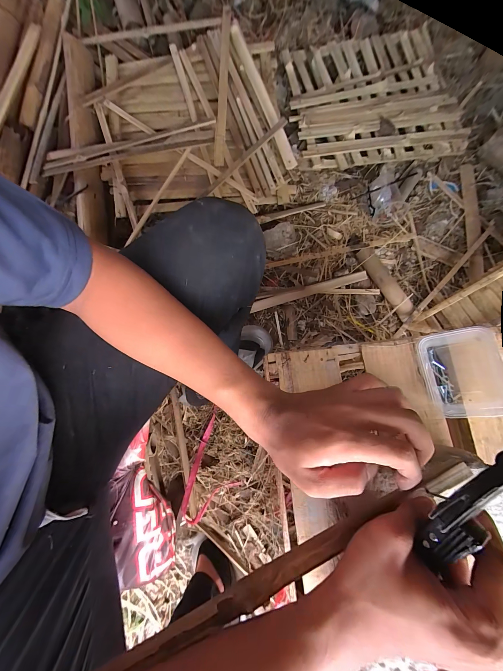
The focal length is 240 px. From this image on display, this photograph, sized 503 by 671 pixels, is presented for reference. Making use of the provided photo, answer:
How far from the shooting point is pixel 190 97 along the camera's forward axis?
72.0 centimetres

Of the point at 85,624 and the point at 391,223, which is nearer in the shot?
the point at 85,624

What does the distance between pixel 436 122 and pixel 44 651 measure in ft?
4.556

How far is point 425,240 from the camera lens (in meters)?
0.744

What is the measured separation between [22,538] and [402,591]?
1.101 feet

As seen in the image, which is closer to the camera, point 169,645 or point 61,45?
point 169,645

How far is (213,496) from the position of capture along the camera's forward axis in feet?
2.075

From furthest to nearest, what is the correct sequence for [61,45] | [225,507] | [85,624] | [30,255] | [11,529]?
[61,45] > [225,507] > [85,624] > [11,529] > [30,255]

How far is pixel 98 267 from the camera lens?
226 mm

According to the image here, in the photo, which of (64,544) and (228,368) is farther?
(64,544)

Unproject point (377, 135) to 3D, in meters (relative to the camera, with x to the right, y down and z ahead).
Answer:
(0.399, -0.631, 0.771)

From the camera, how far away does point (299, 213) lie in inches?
29.64

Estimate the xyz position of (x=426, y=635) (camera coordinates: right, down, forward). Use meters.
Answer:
(0.105, 0.181, 0.147)

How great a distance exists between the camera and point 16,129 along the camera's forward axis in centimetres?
68.7

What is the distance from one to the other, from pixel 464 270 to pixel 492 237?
0.123 metres

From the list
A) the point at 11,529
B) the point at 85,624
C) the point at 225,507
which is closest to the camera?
the point at 11,529

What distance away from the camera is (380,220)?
0.763 metres

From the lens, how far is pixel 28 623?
25.8 centimetres

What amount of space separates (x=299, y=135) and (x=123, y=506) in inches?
41.08

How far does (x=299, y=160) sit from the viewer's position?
0.759m

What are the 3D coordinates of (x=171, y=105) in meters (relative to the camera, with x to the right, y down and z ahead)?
(-0.236, -0.684, 0.724)

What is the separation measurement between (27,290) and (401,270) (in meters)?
0.855

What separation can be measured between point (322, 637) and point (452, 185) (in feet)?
3.533
